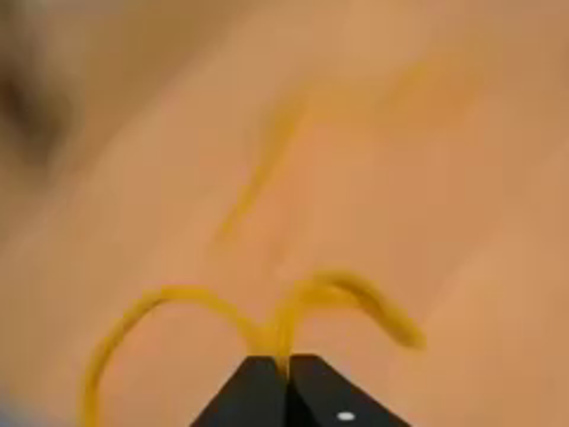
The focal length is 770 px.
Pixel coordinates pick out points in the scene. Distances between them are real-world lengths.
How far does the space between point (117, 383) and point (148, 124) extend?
0.111m

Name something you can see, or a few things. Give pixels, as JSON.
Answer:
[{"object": "yellow rubber band", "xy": [276, 333]}]

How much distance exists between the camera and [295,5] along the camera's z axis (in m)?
0.351

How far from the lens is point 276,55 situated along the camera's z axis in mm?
336

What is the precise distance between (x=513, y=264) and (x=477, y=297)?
1.9cm

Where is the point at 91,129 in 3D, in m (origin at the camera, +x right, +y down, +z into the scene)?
(-0.081, -0.035, 0.317)

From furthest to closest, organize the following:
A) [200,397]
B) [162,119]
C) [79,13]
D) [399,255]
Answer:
1. [79,13]
2. [162,119]
3. [399,255]
4. [200,397]

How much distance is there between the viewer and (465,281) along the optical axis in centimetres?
28.4

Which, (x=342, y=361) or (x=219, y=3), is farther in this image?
(x=219, y=3)

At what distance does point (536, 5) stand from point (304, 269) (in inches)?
6.42

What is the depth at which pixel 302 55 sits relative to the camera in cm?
33.6

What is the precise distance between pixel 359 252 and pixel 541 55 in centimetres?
12.2

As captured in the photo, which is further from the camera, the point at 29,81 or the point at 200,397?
the point at 29,81

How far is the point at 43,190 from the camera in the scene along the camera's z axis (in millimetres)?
302

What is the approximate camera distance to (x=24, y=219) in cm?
29.5

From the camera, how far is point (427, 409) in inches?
10.24

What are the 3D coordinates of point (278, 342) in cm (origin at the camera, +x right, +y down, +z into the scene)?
(-0.3, 4.6, 27.1)

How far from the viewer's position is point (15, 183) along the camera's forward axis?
303mm
